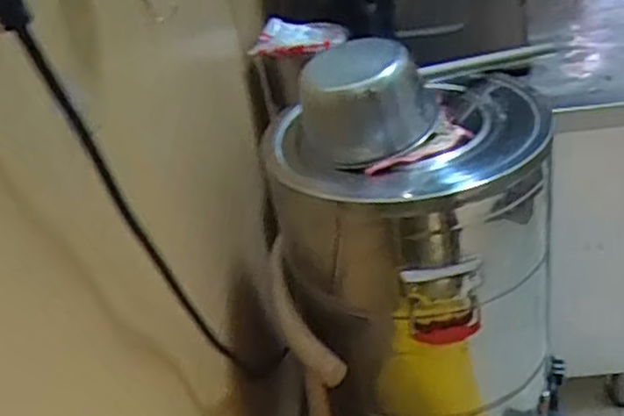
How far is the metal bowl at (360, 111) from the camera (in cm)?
85.5
